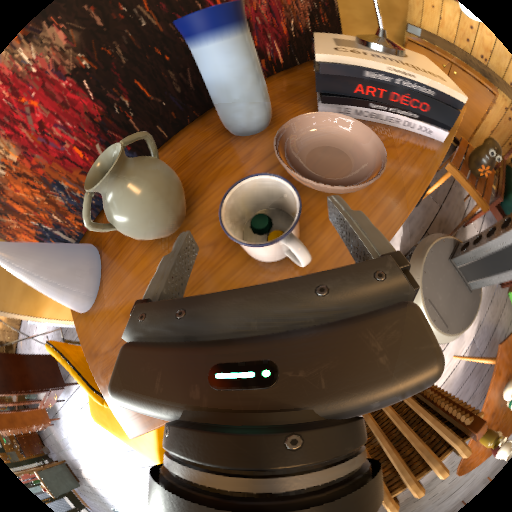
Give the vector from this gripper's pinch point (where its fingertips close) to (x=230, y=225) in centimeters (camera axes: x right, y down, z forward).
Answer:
(-3.2, -1.0, 7.6)

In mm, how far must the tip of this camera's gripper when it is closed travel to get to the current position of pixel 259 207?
131

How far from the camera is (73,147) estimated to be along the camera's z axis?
23.9 centimetres

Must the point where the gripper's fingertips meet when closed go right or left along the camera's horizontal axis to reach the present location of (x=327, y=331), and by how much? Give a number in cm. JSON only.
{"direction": "right", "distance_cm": 1.7}

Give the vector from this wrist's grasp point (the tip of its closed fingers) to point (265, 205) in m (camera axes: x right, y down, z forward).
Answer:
(0.011, -0.046, 0.122)

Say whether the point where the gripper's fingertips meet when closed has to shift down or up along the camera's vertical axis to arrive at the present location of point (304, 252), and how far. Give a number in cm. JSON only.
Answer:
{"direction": "down", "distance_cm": 2.2}

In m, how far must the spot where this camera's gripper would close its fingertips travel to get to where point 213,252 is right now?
0.150

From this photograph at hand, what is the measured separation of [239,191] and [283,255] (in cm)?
9.6

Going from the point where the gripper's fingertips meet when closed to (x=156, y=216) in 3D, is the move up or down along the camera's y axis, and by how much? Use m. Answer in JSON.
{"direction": "up", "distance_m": 0.027}

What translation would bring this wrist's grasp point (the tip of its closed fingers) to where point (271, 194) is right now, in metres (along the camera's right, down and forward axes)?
(0.018, -0.053, 0.093)

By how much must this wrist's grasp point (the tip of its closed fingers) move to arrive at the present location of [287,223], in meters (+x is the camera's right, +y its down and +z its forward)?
(0.042, -0.020, 0.118)

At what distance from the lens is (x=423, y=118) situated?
0.738 ft

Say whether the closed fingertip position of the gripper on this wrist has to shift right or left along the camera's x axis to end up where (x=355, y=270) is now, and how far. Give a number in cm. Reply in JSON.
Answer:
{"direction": "right", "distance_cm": 3.2}

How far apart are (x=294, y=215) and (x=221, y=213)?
0.323 ft

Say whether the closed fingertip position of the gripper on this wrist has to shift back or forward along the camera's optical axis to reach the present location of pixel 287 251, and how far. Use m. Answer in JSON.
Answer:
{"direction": "forward", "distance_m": 0.085}

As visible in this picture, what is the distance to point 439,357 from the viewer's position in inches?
1.14

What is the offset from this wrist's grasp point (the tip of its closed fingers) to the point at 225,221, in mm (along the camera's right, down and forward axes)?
(-35, -12, 58)

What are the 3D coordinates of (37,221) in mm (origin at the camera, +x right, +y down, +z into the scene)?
(-528, -83, 254)

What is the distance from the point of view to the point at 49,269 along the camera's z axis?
224mm

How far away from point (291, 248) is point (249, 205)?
0.339ft
